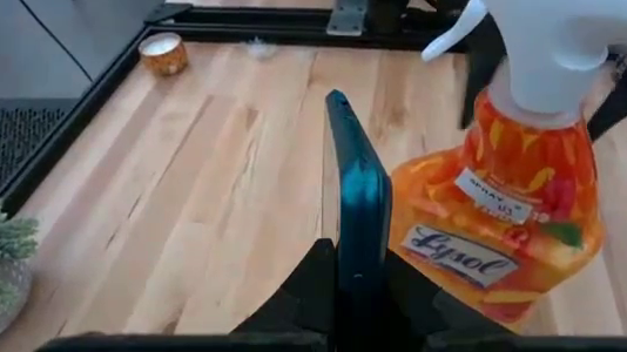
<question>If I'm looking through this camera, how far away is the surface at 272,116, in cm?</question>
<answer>Around 51.2 cm.</answer>
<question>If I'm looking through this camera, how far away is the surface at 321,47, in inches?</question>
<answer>Around 24.1 in.</answer>
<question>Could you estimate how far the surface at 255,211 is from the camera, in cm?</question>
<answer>Around 41.0 cm.</answer>
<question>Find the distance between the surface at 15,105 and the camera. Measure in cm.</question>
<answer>Around 81.7 cm.</answer>
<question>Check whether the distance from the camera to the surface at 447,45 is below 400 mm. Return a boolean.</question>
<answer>True</answer>
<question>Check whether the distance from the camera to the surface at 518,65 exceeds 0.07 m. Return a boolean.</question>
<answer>True</answer>
